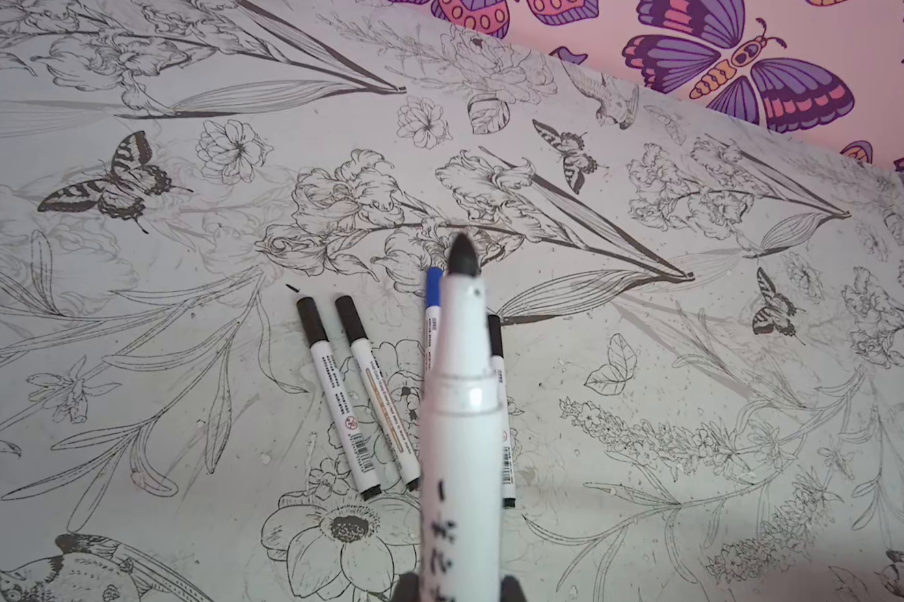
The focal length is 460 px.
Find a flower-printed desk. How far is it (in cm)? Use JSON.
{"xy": [38, 365], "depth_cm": 27.2}
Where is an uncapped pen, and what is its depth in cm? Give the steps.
Location: (459, 471)
Endpoints: (420, 497), (503, 497)
Size in pixels = 503 - 420 = 83 px
Actual size ≈ 1.2 cm
Distance from the camera = focal length × actual size / size in pixels = 460 × 1.2 / 83 = 6.7 cm
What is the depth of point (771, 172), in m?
0.606
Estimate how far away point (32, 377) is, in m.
0.269
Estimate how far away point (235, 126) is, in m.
0.384
